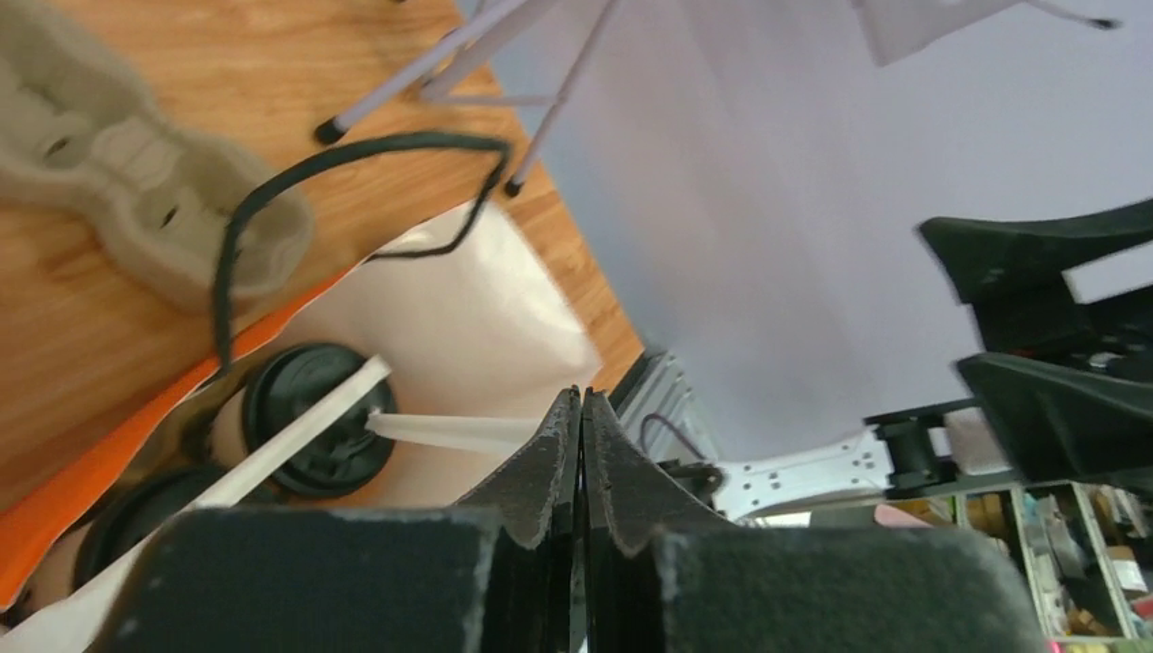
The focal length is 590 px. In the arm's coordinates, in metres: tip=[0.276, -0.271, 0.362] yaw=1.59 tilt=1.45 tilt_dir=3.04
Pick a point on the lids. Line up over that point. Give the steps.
Lids: pixel (291, 387)
Where the gripper would land: (161, 546)
Offset right in the image ≈ 0.004 m
Offset up in the image ≈ 0.070 m
Image right, in the arm's axes = (cos(yaw), sin(yaw)) = (cos(1.59), sin(1.59)) = (-0.019, 1.000)
Image up, in the arm's axes = (-sin(yaw), cos(yaw)) = (-1.000, -0.019)
Move = offset right × image right + offset up × image up = 0.004 × (-0.019, 1.000) + 0.070 × (-1.000, -0.019) = (-0.070, 0.003) m
Goal = tip + move = (0.276, -0.271) + (-0.070, 0.003) = (0.206, -0.268) m
Length of the move = √((-0.070)² + 0.003²) = 0.070 m
Lined up before moving (within 0.02 m)? 0.070 ≥ 0.02, so no
